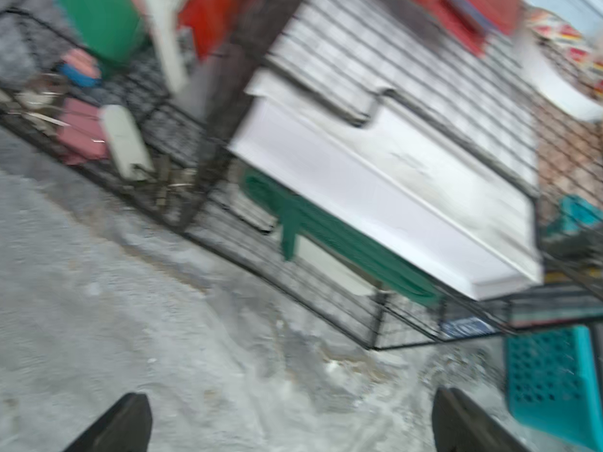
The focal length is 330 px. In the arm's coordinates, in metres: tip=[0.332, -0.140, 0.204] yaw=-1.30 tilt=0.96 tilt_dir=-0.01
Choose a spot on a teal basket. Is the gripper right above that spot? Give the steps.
Teal basket: at (555, 402)
Going straight down, the gripper lands at: (204, 386)
Error right in the picture ≈ 0.311 m
Error up in the picture ≈ -0.015 m
Picture right, in the arm's axes = (cos(yaw), sin(yaw)) = (cos(-1.30), sin(-1.30)) = (0.267, -0.964)
Picture up, in the arm's axes = (-sin(yaw), cos(yaw)) = (0.964, 0.267)
Move = error right × picture right + error up × picture up = 0.311 × (0.267, -0.964) + (-0.015) × (0.964, 0.267) = (0.069, -0.304) m
Target = tip + move = (0.332, -0.140) + (0.069, -0.304) = (0.401, -0.444) m
Distance to move = √(0.069² + (-0.304)²) = 0.312 m
Lined up (within 0.02 m)? 0.312 ≥ 0.02, so no
